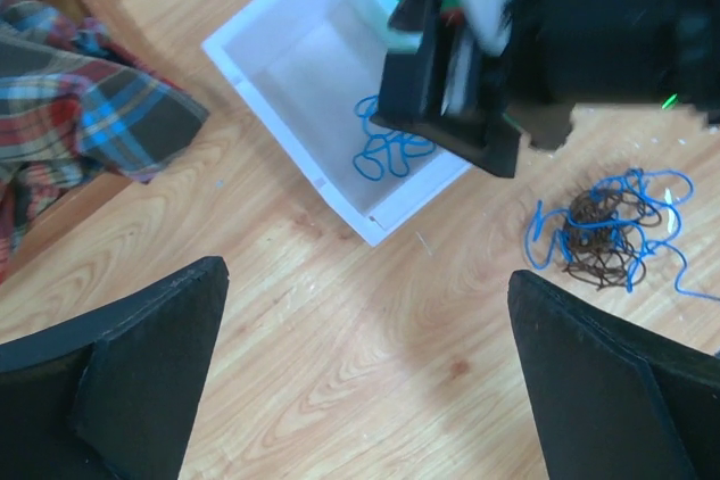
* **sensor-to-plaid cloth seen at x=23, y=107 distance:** 27.9 centimetres
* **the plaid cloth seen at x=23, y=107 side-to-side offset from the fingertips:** 20.0 centimetres to the left
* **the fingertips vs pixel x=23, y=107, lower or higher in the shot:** lower
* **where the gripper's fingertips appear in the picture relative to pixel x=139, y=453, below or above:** above
